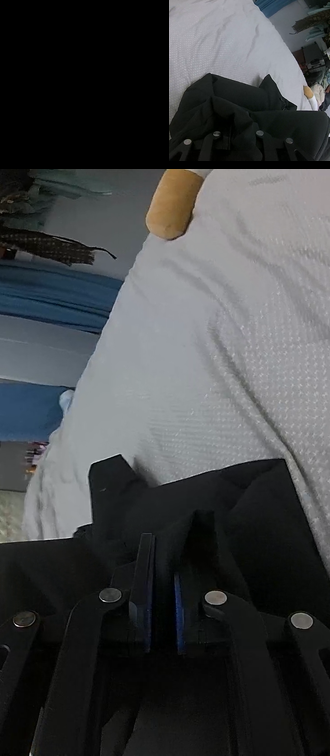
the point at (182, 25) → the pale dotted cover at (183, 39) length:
51 mm
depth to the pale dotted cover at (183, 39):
193 mm
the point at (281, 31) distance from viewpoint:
1893 mm
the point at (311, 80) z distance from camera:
1681 mm
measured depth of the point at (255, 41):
407 mm
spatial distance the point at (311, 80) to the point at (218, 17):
1957 mm
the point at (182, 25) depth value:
193 mm
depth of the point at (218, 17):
287 mm
